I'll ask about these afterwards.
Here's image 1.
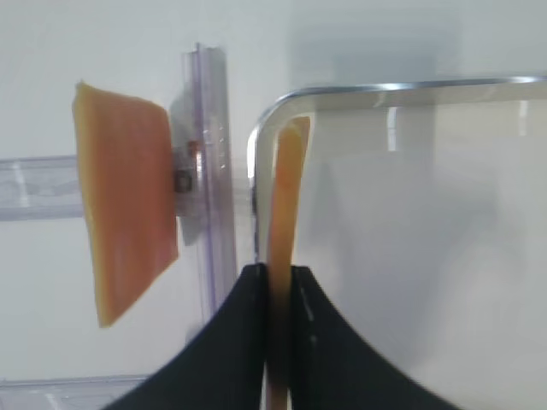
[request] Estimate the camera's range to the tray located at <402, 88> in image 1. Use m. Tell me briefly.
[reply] Close to 0.215 metres.
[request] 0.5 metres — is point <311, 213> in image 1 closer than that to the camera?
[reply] Yes
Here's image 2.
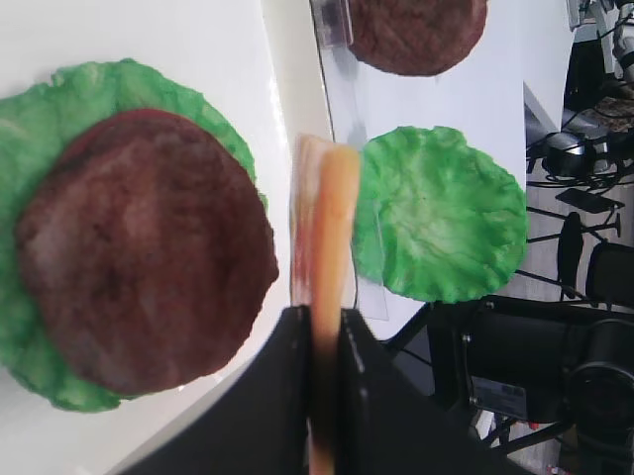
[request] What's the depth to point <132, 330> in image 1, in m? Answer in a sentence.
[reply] Point <132, 330> in image 1 sits about 0.255 metres away.
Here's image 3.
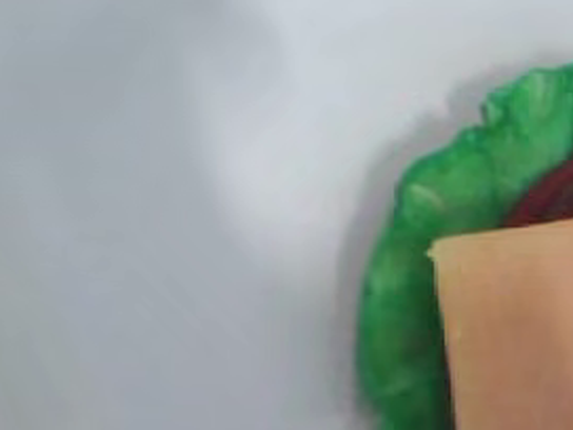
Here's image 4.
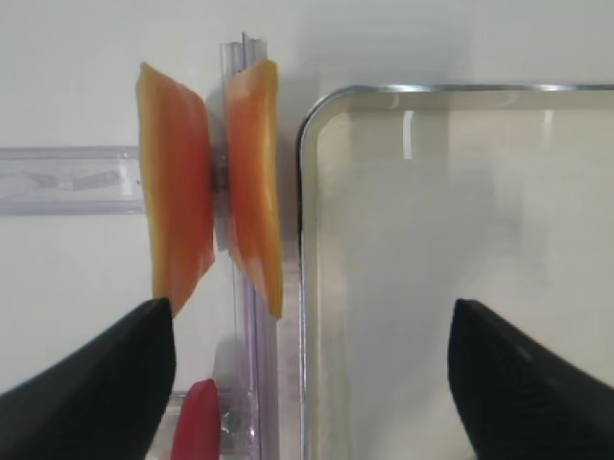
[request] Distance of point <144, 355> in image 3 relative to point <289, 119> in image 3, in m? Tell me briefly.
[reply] ~0.053 metres
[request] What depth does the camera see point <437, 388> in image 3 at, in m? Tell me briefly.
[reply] Roughly 0.190 metres from the viewpoint.
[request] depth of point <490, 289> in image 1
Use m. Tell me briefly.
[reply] Depth: 0.239 metres.
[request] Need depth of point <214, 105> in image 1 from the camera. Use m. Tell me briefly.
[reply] 0.225 metres.
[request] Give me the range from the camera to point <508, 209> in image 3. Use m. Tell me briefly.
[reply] Looks like 0.192 metres.
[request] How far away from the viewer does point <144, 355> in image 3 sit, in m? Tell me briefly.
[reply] About 0.199 metres from the camera.
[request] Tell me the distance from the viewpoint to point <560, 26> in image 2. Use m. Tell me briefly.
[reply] Approximately 0.940 metres.
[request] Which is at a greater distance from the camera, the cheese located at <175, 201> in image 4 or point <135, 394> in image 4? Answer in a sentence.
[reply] The cheese located at <175, 201> in image 4 is further away.
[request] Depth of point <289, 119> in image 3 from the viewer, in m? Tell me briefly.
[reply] Approximately 0.204 metres.
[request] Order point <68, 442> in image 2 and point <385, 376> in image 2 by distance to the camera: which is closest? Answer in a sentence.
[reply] I'd say point <385, 376> in image 2.
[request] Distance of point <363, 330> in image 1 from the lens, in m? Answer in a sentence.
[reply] It's roughly 0.249 metres from the lens.
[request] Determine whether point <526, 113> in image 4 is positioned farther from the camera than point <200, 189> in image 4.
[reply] Yes
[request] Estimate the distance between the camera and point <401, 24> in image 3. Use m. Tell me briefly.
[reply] 0.209 metres or so.
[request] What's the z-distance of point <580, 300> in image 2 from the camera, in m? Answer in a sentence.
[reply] I'd estimate 2.446 metres.
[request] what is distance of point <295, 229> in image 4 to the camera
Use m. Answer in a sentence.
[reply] The depth is 0.252 metres.
